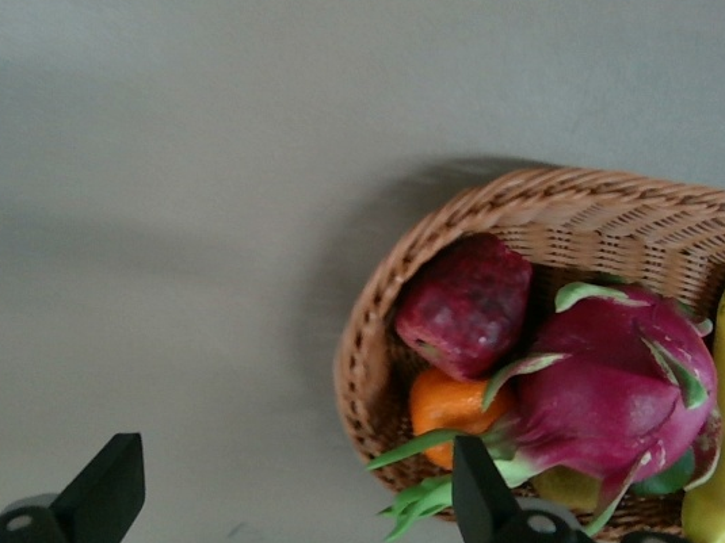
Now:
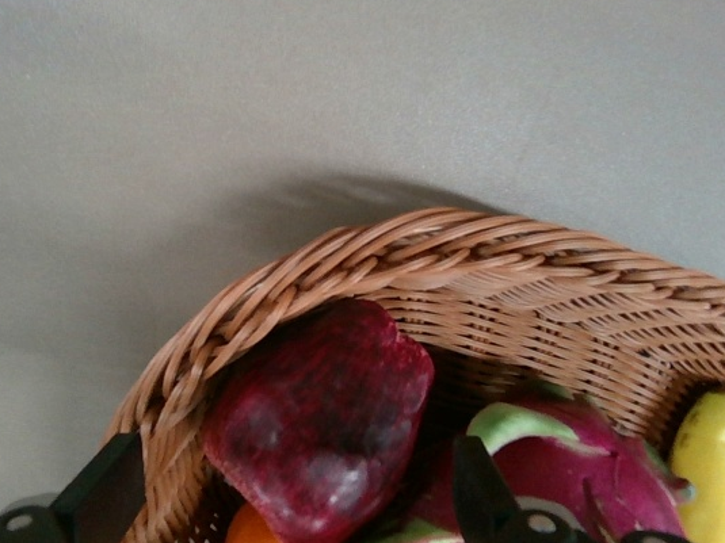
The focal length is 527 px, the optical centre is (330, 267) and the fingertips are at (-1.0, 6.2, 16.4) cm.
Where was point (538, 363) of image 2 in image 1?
[606, 268]
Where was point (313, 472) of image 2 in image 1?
[469, 324]
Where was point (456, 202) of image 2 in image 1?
[531, 165]
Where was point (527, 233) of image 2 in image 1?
[579, 176]
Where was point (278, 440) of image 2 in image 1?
[447, 309]
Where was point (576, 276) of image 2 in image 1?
[613, 198]
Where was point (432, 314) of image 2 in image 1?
[526, 241]
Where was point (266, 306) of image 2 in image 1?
[432, 238]
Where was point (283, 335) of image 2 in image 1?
[440, 255]
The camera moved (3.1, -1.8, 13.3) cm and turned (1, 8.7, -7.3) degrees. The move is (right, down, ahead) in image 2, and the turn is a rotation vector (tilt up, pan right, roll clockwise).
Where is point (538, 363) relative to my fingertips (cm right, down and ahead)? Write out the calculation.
Match in image 1: (606, 268)
Lens distortion: small
With the camera's turn undone = (606, 268) rotated by (-1, -8.7, 7.3) degrees = (508, 305)
Disparity in y = 305 - 363 = -58 px
Pixels from centre = 305 - 267 = 38 px
Depth = (focal length * move down - pixels from centre * move ahead) / disparity = (527 * (-1.8) - 38 * 13.3) / (-58) = (-948.6 - 505.4) / (-58) = -1454 / (-58) = 25.1 cm
Right of the camera = (x - centre x) * depth / focal length = (538 - 330) * 25.1 / 527 = 9.9 cm
Down from the camera = (y - centre y) * depth / focal length = (363 - 267) * 25.1 / 527 = 4.6 cm
Offset = (right, down, depth) - fingertips = (9.9, 4.6, 25.1) - (-1.0, 6.2, 16.4) = (10.9, -1.6, 8.7) cm
Would the fingertips close on that exact spot? no
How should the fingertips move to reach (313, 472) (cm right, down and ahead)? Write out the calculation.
Match in image 1: (469, 324)
Lens distortion: small
With the camera's turn undone = (469, 324) rotated by (-1, -8.7, 7.3) degrees = (378, 343)
Disparity in y = 343 - 472 = -129 px
Pixels from centre = 343 - 267 = 76 px
Depth = (focal length * move down - pixels from centre * move ahead) / disparity = (527 * (-1.8) - 76 * 13.3) / (-129) = (-948.6 - 1010.8) / (-129) = -1959.4 / (-129) = 15.2 cm
Right of the camera = (x - centre x) * depth / focal length = (313 - 330) * 15.2 / 527 = -0.5 cm
Down from the camera = (y - centre y) * depth / focal length = (472 - 267) * 15.2 / 527 = 5.9 cm
Offset = (right, down, depth) - fingertips = (-0.5, 5.9, 15.2) - (-1.0, 6.2, 16.4) = (0.5, -0.3, -1.2) cm
Would the fingertips close on that exact spot? yes
